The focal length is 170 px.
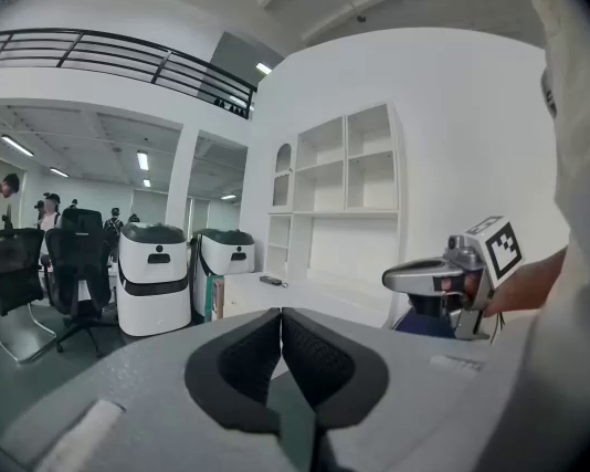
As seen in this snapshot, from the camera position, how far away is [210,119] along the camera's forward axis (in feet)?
6.088

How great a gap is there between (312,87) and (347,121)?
1008mm

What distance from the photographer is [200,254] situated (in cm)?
149.3

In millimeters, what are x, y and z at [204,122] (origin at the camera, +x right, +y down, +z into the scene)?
(-1221, -1562, 1810)

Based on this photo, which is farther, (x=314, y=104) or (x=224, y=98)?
(x=224, y=98)

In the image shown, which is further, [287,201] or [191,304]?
[191,304]

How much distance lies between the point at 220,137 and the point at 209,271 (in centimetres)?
188.7

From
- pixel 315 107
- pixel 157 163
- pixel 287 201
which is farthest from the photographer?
pixel 157 163

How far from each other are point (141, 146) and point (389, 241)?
4.045m

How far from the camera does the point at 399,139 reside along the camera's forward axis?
0.771 metres

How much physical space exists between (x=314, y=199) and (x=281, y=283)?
0.732 meters

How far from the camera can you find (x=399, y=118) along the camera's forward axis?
34.13 inches

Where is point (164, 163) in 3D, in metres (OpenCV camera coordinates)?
(-3.029, -1.678, 3.015)

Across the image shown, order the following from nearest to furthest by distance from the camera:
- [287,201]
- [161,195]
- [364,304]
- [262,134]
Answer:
[364,304], [287,201], [262,134], [161,195]

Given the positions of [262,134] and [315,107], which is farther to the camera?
[262,134]

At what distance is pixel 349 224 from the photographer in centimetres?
116.4

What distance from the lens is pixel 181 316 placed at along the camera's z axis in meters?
1.170

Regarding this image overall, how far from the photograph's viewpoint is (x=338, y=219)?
4.028ft

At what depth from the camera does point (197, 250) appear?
60.63 inches

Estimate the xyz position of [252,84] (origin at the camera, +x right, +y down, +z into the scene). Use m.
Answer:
(-0.816, -3.061, 2.560)

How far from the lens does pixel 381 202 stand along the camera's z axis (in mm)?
1006

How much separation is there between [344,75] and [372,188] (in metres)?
1.170

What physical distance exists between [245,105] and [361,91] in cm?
226.6
